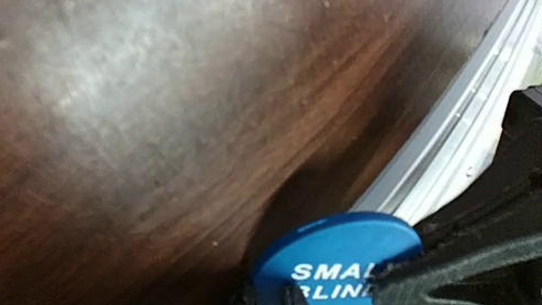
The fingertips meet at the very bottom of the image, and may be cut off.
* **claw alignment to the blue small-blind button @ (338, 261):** 0.02 m right / 0.01 m up.
